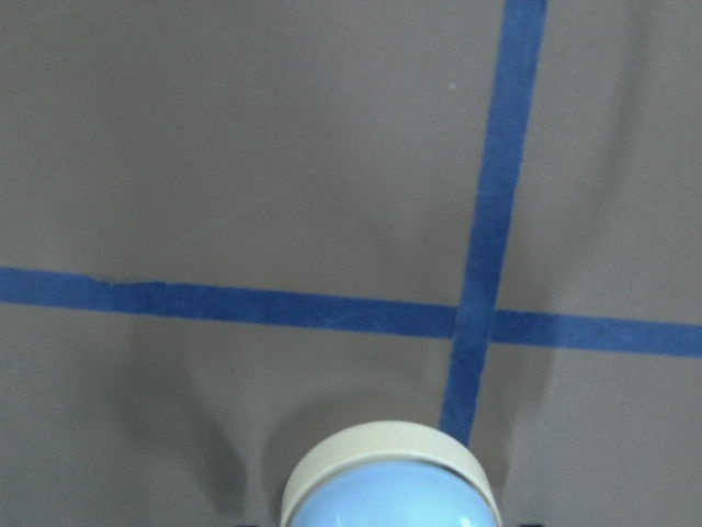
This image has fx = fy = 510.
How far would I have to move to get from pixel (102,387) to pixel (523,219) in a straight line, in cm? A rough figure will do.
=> 13 cm
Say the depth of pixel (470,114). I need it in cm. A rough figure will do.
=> 12 cm
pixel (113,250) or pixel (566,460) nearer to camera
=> Pixel (113,250)
